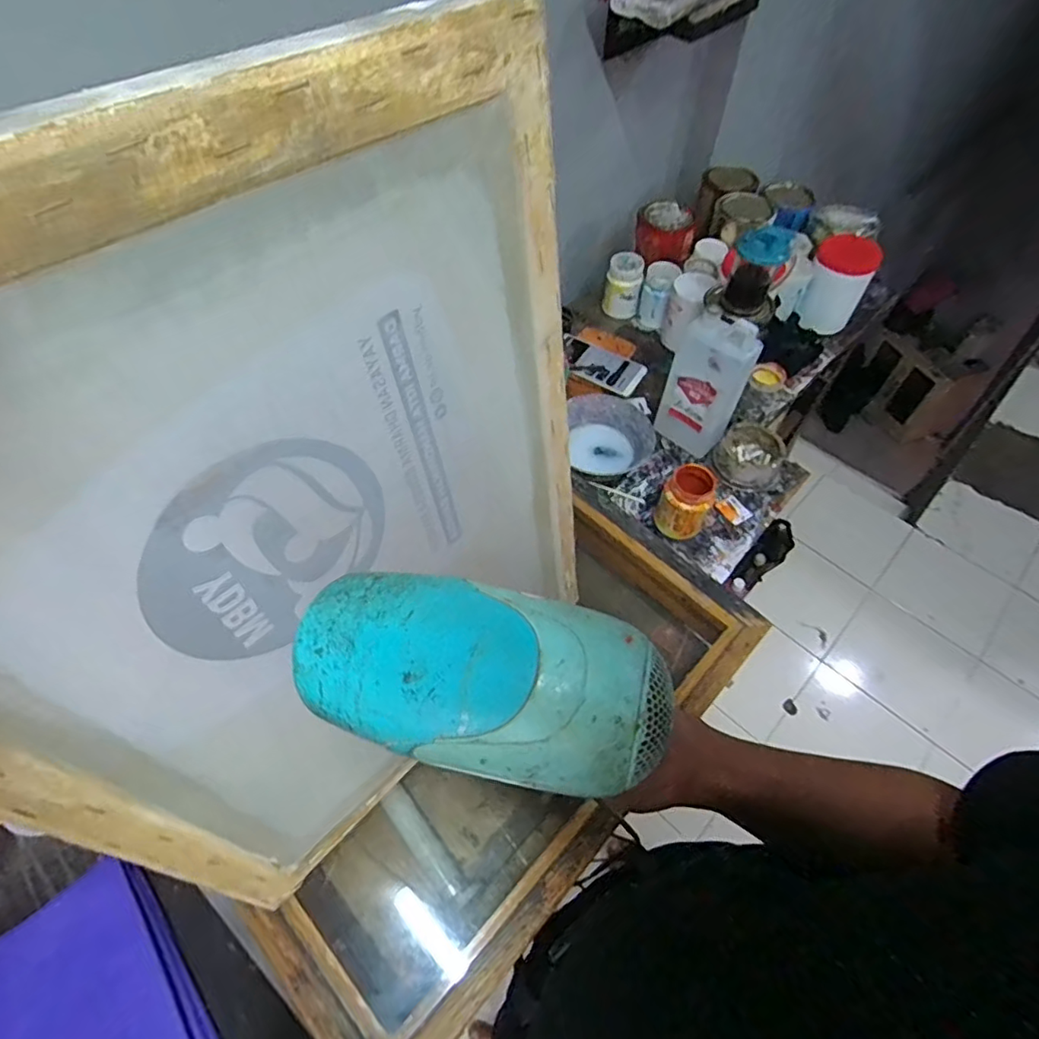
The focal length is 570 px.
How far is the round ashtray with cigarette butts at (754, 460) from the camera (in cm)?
86.2
